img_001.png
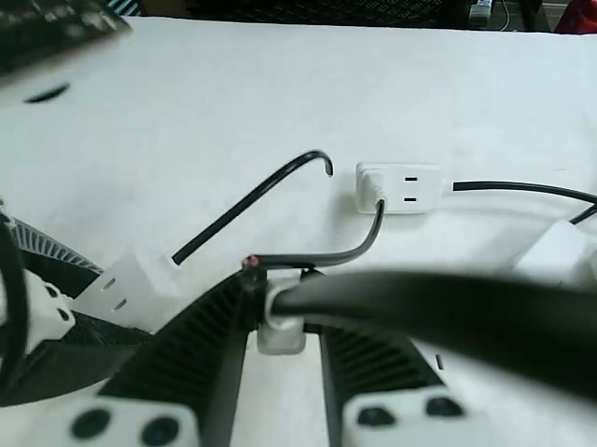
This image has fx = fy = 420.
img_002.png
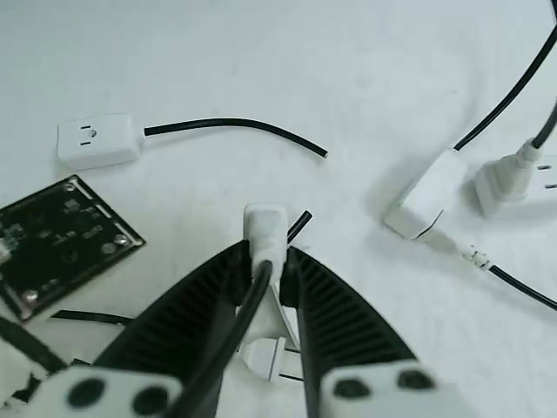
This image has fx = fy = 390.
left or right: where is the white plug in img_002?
left
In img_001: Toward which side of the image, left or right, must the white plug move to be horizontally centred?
left
